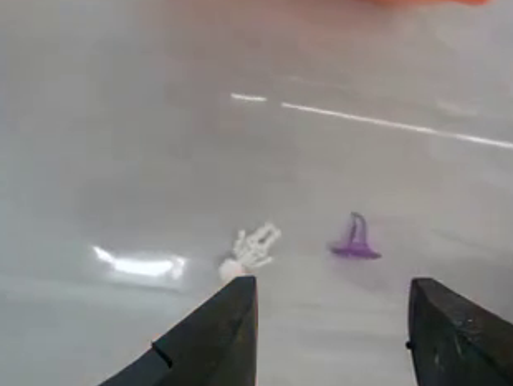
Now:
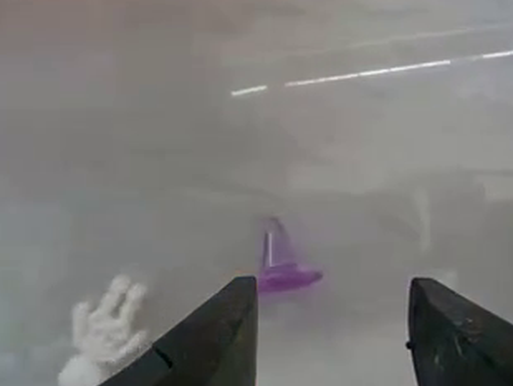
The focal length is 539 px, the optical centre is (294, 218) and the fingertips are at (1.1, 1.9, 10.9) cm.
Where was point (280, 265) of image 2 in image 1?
[359, 242]
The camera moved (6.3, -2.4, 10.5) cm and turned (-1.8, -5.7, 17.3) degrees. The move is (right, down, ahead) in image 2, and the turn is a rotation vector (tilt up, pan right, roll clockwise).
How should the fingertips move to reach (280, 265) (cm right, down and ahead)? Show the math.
Match in image 1: (359, 242)
Lens distortion: small
Without the rotation = (359, 242) rotated by (1.8, 5.7, -17.3) degrees = (415, 197)
Parallax in x = 415 - 280 = 135 px
Pixels from centre = 415 - 294 = 121 px
Depth = (focal length · move right - pixels from centre · move ahead) / parallax = (539 · 6.3 - 121 · 10.5) / 135 = (3395.7 - 1270.5) / 135 = 2125.2 / 135 = 15.7 cm
Right of the camera = (x - centre x) · depth / focal length = (280 - 294) · 15.7 / 539 = -0.4 cm
Down from the camera = (y - centre y) · depth / focal length = (265 - 218) · 15.7 / 539 = 1.4 cm
Offset = (right, down, depth) - fingertips = (-0.4, 1.4, 15.7) - (1.1, 1.9, 10.9) = (-1.5, -0.5, 4.8) cm
Between the fingers? no
